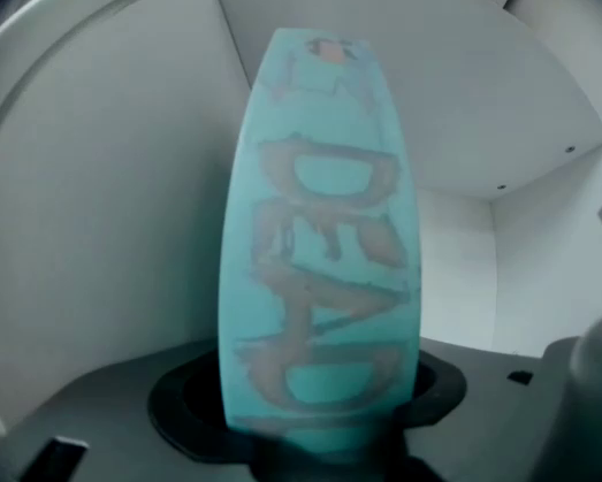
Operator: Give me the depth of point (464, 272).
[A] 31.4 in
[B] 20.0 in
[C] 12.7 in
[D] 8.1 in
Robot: D
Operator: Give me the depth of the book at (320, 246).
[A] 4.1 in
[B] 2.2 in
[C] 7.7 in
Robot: B
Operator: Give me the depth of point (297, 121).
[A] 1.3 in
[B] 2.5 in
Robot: B
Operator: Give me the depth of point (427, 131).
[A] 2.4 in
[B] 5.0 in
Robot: B
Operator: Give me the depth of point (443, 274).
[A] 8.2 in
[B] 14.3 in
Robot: A
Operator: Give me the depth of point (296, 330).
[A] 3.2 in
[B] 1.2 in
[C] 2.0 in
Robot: C
